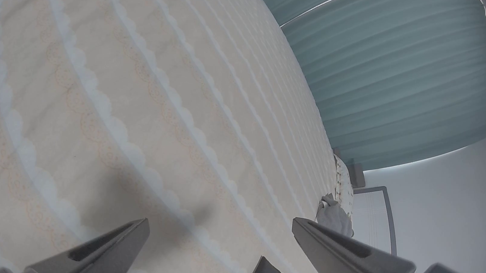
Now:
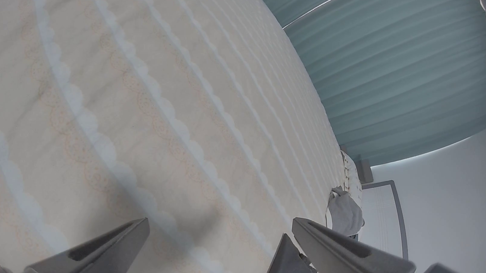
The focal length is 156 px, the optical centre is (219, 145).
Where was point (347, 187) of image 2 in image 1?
[338, 193]
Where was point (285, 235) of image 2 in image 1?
[264, 256]
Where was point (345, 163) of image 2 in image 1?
[338, 168]
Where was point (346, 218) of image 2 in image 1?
[334, 230]
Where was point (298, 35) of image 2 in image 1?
[296, 34]
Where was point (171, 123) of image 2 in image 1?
[121, 148]
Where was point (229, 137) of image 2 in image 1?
[198, 158]
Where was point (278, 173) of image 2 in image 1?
[260, 192]
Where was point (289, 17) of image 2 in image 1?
[288, 15]
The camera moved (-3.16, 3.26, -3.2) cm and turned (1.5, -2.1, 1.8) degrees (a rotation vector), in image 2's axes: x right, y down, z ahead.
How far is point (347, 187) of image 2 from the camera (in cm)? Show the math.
Same point in image 1: (338, 193)
Lens distortion: too large to triangulate
Depth ~ 90.0 cm
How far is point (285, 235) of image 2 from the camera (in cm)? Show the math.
Same point in image 1: (264, 256)
Lens distortion: too large to triangulate
Depth ~ 25.4 cm
